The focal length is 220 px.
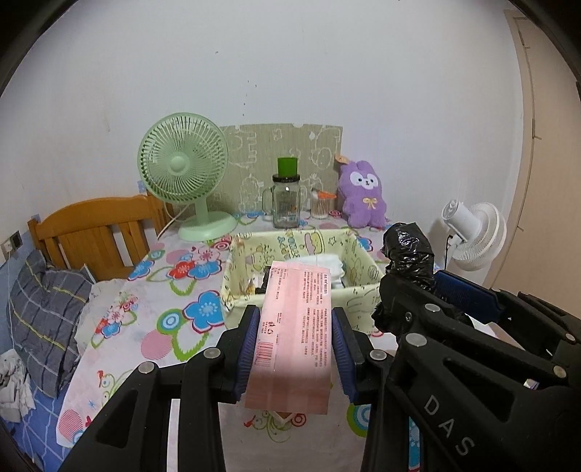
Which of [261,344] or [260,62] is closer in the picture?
[261,344]

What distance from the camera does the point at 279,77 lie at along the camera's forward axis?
0.500 metres

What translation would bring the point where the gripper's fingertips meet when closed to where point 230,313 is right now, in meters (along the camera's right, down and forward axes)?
(-0.066, 0.029, 0.096)

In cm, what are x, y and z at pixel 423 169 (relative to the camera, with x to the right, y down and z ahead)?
(48.5, -31.3, 68.9)

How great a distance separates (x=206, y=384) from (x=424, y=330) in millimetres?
77

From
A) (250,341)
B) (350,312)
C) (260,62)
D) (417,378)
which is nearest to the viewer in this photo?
(417,378)

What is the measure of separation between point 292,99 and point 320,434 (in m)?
0.739

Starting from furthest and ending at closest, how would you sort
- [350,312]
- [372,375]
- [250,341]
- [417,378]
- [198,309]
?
[198,309]
[350,312]
[250,341]
[372,375]
[417,378]

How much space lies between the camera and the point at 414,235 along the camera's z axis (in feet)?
0.367

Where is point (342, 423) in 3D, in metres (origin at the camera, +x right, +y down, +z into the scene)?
(0.054, 0.184, 0.186)

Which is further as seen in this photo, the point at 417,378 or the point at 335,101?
the point at 335,101

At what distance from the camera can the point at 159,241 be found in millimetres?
539

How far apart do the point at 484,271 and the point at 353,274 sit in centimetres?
127.3

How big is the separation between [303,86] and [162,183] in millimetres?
475

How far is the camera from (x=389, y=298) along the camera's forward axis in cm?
11.0

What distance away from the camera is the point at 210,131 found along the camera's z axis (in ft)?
1.283

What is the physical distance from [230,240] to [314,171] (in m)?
0.341

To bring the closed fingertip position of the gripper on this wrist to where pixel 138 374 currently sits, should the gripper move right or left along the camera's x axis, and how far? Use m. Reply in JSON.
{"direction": "left", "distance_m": 0.053}

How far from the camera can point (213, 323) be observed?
313 mm

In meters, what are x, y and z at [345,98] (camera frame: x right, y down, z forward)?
(0.160, -0.475, 0.550)

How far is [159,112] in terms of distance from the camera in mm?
496

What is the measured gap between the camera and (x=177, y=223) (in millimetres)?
641

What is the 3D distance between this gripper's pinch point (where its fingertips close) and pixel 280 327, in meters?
0.023

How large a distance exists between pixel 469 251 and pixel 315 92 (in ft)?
2.460

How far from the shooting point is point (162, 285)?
0.380 m

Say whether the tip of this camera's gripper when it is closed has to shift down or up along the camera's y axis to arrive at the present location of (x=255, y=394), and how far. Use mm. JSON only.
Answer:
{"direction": "down", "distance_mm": 29}

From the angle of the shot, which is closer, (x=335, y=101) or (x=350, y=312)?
(x=350, y=312)
